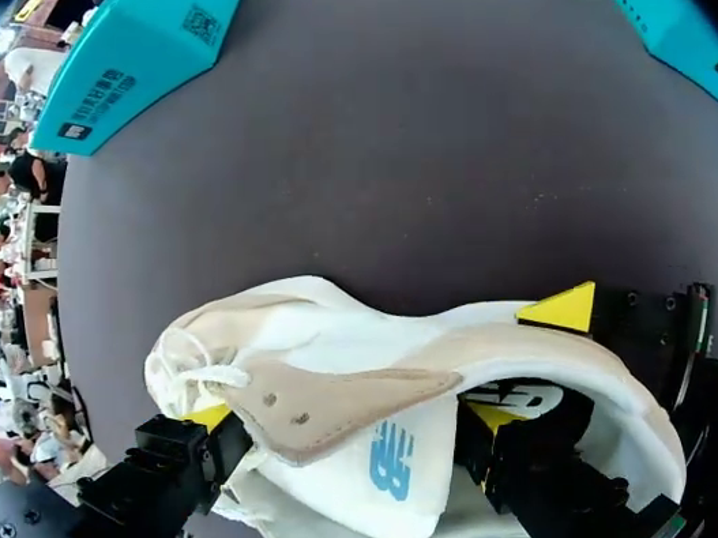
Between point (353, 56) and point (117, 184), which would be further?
point (117, 184)

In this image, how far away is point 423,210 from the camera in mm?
155

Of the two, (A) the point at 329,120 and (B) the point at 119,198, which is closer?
(A) the point at 329,120

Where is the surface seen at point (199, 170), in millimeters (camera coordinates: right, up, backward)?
(-133, 86, -208)

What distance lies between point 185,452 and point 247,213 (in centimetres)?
16.5

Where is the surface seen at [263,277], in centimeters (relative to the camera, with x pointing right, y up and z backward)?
(-6.4, -0.5, -18.6)

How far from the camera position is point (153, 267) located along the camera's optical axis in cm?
23.0

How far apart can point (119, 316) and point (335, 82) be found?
34.5 cm

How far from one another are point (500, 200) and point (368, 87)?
0.360ft

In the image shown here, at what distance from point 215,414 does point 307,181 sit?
5.62 inches

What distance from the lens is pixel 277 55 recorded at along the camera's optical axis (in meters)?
0.186

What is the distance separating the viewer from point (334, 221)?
170 mm

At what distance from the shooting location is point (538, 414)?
0.328ft

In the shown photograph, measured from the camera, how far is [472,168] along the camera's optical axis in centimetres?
14.6

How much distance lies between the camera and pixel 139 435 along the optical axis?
56 millimetres

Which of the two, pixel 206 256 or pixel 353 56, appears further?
pixel 206 256

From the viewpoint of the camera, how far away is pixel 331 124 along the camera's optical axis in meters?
0.171

